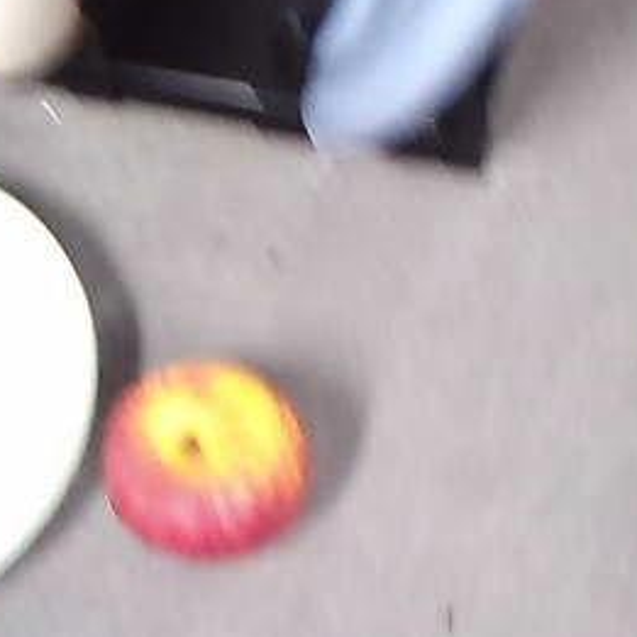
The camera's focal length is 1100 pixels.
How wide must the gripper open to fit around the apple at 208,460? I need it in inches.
2.9
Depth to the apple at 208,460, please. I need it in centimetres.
37.7
